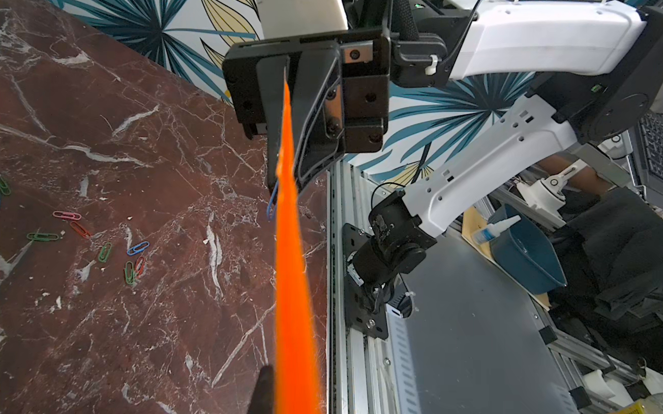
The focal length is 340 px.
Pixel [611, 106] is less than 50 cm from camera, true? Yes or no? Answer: yes
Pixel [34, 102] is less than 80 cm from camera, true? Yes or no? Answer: yes
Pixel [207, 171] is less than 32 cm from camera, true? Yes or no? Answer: no
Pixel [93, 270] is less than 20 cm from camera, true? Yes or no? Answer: no
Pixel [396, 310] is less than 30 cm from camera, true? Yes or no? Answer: no
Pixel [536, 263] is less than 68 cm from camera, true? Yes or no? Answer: no
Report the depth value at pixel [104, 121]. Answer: 46.8 cm
